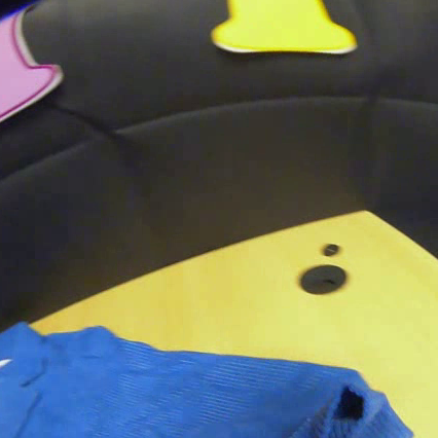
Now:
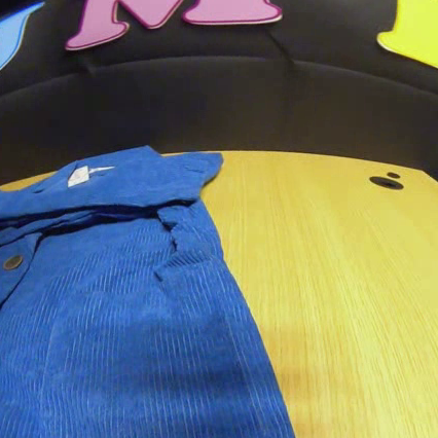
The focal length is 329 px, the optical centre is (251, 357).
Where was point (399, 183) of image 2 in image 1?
[353, 267]
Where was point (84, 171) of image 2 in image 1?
out of view
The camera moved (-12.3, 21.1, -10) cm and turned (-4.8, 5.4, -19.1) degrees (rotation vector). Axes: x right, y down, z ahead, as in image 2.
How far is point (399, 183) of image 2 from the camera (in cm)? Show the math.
In image 1: (353, 267)
Lens distortion: too large to triangulate
Depth by eye ≈ 40.2 cm
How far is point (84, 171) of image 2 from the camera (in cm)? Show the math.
In image 1: out of view, so can't triangulate
Depth by eye ≈ 41.3 cm
